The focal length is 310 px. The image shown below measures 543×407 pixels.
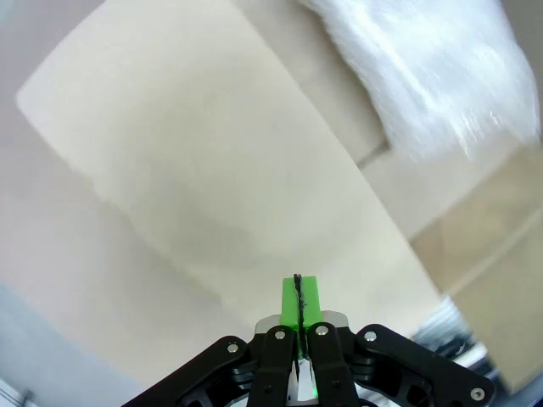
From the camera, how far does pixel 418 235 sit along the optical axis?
0.334m

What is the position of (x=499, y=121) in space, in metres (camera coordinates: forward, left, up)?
(0.280, -0.270, 0.101)

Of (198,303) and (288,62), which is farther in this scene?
(198,303)

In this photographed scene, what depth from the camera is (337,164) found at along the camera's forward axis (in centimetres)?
18.5

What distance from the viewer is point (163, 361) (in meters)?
0.422

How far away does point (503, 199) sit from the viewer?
0.904 feet

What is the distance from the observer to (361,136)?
0.930 ft

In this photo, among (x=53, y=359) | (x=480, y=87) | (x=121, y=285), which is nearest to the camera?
(x=480, y=87)

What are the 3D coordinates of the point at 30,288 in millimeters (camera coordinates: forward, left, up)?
(350, 358, -122)

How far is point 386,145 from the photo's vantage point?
0.287 meters

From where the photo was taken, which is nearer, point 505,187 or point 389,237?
point 389,237

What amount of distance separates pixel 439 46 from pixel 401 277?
0.227 m

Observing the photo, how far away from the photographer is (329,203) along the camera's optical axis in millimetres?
194

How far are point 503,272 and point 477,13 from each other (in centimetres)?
26.8

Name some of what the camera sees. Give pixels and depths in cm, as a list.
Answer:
- bubble wrap (441, 68): 25.3 cm

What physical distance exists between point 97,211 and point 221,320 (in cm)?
20.8

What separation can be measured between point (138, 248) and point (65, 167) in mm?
123

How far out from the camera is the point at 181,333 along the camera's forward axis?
392mm
